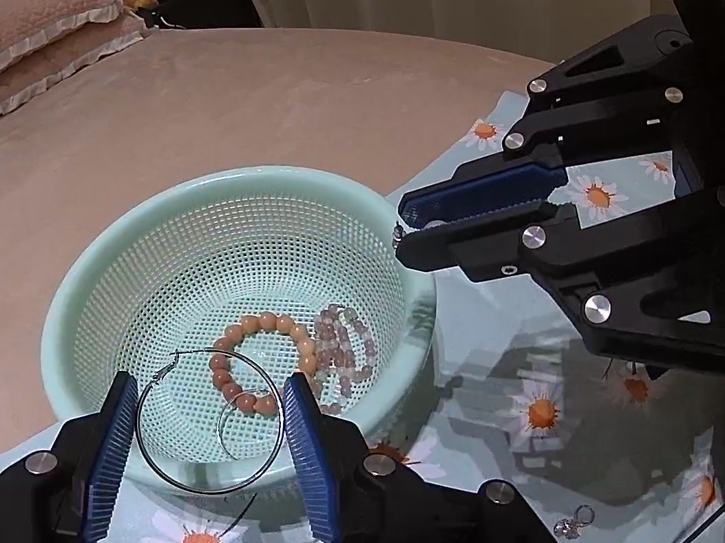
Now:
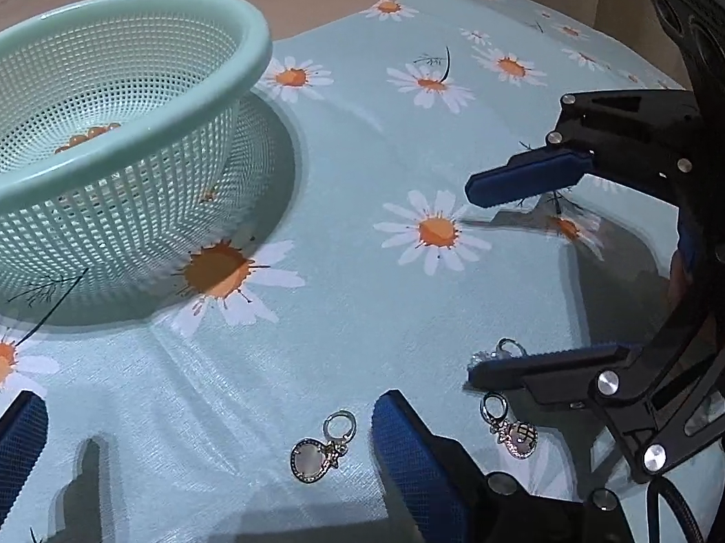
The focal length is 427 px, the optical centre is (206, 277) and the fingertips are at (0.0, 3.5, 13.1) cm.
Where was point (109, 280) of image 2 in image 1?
[294, 479]
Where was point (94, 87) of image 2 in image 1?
[235, 248]
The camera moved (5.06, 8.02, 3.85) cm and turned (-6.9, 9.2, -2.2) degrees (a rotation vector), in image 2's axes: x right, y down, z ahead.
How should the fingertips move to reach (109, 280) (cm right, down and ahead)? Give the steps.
Same point in image 1: (294, 479)
Lens distortion: too large to triangulate
Estimated depth ≈ 18.1 cm
Right of the camera = (x - centre x) × depth / focal length = (109 - 206) × 18.1 / 427 = -4.1 cm
Down from the camera = (y - centre y) × depth / focal length = (280 - 277) × 18.1 / 427 = 0.1 cm
Offset = (right, down, depth) - fingertips = (-4.1, 0.1, 18.1) - (0.0, 3.5, 13.1) = (-4.1, -3.4, 5.0) cm
Between the fingers? no
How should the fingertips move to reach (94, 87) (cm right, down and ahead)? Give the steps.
Same point in image 1: (235, 248)
Lens distortion: too large to triangulate
Estimated depth ≈ 26.7 cm
Right of the camera ≈ -7.8 cm
Down from the camera ≈ -13.1 cm
Offset = (right, down, depth) - fingertips = (-7.8, -13.1, 26.7) - (0.0, 3.5, 13.1) = (-7.8, -16.6, 13.6) cm
Between the fingers? no
